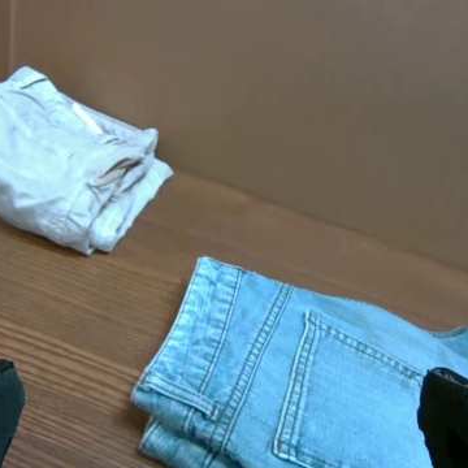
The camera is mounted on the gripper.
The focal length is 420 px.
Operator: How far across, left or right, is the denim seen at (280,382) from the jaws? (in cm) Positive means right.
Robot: +4.1
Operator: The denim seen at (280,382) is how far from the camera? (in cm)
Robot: 29.4
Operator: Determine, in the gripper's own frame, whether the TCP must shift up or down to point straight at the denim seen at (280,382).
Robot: down
